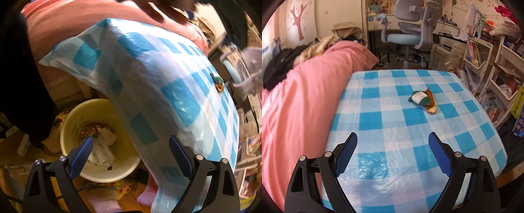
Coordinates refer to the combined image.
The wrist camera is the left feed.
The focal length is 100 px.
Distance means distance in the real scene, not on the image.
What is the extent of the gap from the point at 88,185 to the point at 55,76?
1.394 feet

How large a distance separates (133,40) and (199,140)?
0.567 ft

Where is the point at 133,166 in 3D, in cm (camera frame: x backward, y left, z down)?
(-22.5, -0.7, 14.1)

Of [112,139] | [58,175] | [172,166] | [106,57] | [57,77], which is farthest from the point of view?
[112,139]

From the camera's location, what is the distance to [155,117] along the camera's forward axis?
0.136 meters

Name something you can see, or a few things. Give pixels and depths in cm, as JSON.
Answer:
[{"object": "yellow bin", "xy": [101, 173], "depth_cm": 23.5}]

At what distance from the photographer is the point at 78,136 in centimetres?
35.3

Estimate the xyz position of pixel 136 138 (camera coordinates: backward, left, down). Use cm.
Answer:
(-21.2, -1.2, 6.2)

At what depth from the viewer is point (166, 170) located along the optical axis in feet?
0.532

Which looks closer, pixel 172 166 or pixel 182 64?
pixel 172 166

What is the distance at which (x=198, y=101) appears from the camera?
132 millimetres

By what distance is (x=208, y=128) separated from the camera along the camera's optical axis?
11.7 centimetres

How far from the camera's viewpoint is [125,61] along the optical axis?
0.480ft

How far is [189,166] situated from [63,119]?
1.421 ft

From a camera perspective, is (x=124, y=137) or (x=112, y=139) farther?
(x=112, y=139)

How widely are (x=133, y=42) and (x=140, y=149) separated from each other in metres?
0.213

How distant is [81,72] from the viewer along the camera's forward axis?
8.44 inches

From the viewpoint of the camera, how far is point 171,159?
14.0 centimetres
